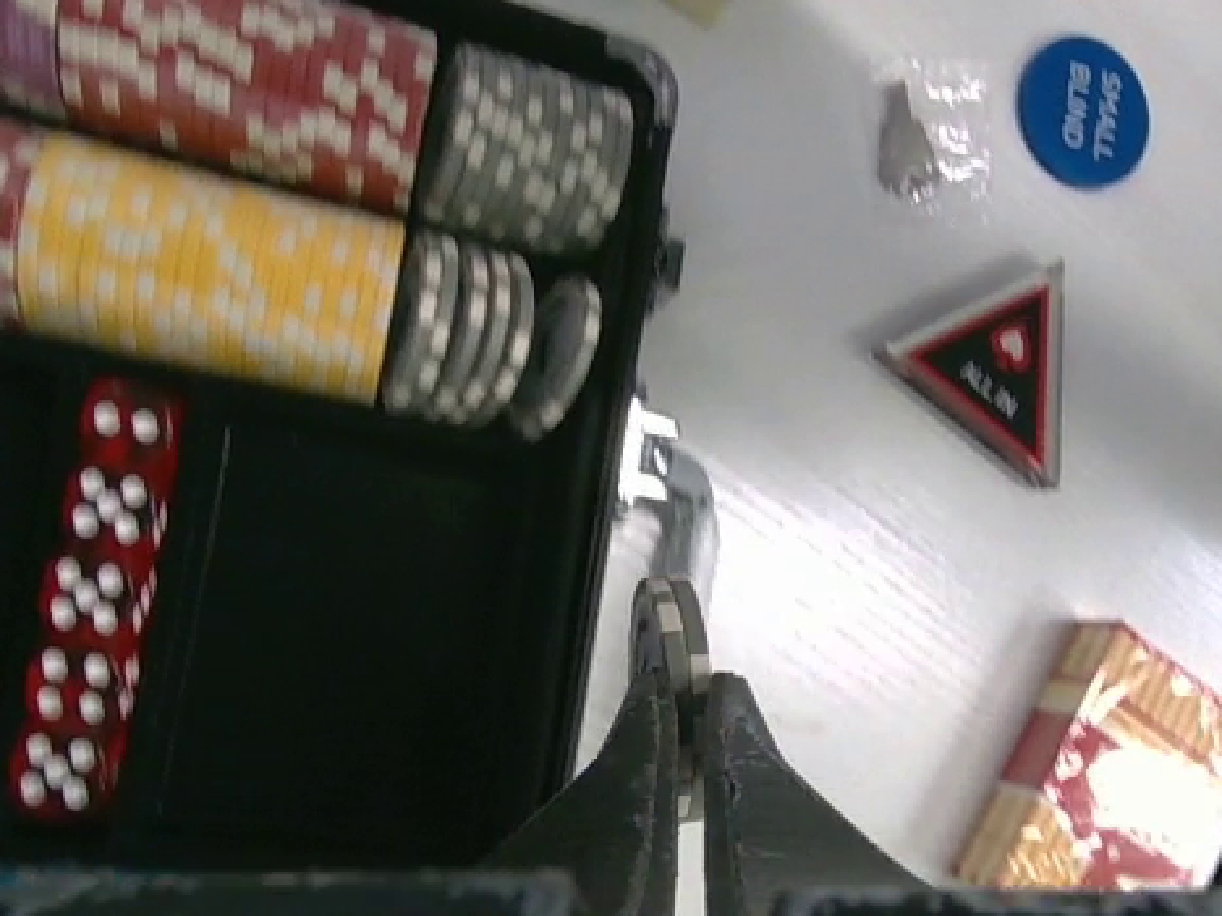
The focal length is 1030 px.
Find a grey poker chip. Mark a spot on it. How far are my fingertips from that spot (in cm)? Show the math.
Where the fingertips would meet: pixel (697, 699), depth ~ 14.9 cm
Grey poker chip: pixel (571, 315), depth ~ 22.8 cm
Forward = object depth - fingertip depth = 22.8 - 14.9 = 7.9 cm
Right of the fingertips ~ -2.9 cm
Down from the fingertips ~ -7.6 cm
Total distance = sqrt(forward**2 + right**2 + down**2) = sqrt(7.9**2 + (-2.9)**2 + (-7.6)**2) = 11.3 cm
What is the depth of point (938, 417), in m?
0.305
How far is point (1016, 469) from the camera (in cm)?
31.3
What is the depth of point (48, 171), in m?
0.189
